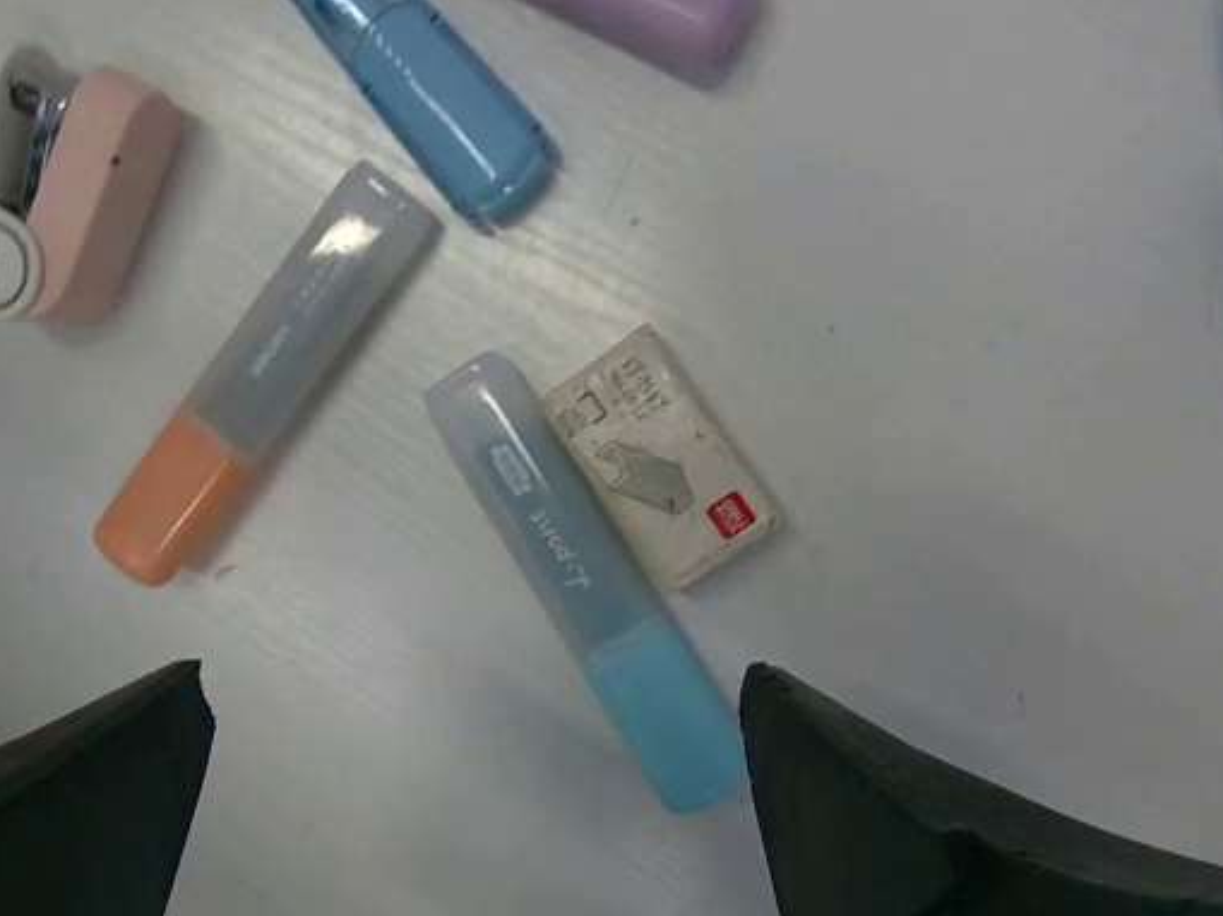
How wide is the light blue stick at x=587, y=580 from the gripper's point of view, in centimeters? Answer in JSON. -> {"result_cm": 2.4}
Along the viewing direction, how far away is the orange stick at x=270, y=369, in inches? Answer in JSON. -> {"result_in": 8.9}
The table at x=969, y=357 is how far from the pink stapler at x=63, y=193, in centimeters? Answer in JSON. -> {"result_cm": 21.0}
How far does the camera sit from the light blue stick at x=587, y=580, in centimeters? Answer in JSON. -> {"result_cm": 21.7}
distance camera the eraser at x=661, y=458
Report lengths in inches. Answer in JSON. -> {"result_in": 8.2}
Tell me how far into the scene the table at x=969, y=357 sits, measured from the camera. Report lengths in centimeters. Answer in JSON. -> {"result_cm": 20.8}
